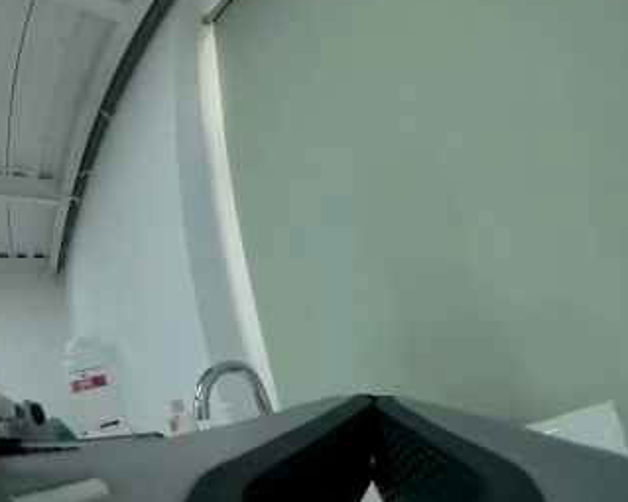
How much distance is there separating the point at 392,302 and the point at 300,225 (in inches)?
12.19

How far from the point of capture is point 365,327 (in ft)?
1.99

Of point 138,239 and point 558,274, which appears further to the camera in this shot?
point 138,239

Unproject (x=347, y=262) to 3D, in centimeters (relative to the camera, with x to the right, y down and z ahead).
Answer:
(7.2, 2.6, 64.3)

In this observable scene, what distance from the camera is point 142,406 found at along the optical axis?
1.23m

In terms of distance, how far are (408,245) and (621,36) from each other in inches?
22.43

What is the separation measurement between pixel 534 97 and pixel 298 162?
560 millimetres

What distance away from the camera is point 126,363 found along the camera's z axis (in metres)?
1.35

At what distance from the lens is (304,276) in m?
0.73

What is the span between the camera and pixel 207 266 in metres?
0.86

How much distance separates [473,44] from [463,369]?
63.5 centimetres

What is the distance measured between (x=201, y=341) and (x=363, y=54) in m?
0.84

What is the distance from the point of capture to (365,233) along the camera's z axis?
0.61 m

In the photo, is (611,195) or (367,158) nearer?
(611,195)

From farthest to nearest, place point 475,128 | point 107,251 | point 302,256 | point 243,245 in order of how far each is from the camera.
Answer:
1. point 107,251
2. point 243,245
3. point 302,256
4. point 475,128

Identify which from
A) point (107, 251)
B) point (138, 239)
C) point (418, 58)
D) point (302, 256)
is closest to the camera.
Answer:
point (418, 58)

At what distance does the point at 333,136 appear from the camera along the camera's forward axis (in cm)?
68.7

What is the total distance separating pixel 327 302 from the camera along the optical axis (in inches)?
26.70

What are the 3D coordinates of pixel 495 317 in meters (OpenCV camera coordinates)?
(0.302, 0.115, 0.431)

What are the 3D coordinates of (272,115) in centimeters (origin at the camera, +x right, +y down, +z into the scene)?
(-13.2, -39.9, 85.3)

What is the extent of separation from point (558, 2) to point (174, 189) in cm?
109.4

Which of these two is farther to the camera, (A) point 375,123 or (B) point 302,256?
(B) point 302,256

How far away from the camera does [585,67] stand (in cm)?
32.5
